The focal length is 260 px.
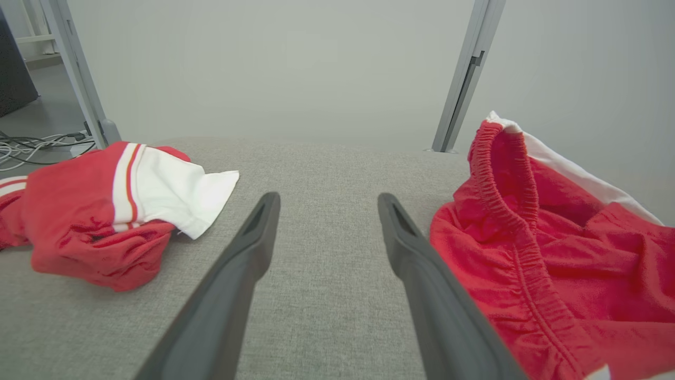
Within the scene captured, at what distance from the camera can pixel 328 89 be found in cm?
66.3

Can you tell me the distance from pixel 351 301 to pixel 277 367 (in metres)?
0.064

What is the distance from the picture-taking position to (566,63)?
59.5 centimetres

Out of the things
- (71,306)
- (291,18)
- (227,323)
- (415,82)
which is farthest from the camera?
(415,82)

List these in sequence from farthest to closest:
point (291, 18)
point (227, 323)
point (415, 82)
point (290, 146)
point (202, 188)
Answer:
point (415, 82) → point (291, 18) → point (290, 146) → point (202, 188) → point (227, 323)

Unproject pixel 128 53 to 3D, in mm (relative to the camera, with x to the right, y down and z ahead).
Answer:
(-531, -338, 640)

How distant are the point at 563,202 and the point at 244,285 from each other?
0.930ft

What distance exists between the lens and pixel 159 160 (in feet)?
0.949

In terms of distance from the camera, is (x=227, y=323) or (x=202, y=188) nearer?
(x=227, y=323)

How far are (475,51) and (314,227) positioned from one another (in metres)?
0.610

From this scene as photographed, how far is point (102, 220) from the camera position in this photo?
0.587 feet

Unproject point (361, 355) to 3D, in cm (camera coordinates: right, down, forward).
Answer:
(1.6, 11.0, 16.5)

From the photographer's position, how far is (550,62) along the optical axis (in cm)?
59.8

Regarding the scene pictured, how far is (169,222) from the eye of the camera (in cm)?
21.1

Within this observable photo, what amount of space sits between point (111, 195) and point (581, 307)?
0.372 meters

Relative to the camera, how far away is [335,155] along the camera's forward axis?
38.0 cm

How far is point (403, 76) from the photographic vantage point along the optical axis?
24.99 inches

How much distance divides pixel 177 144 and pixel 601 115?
99.5 centimetres

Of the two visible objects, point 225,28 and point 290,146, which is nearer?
point 290,146

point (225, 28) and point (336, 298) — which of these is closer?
point (336, 298)

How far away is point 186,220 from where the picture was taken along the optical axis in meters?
0.221

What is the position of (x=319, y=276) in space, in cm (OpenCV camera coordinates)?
(-1.3, 7.3, 20.7)

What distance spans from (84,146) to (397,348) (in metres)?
1.441
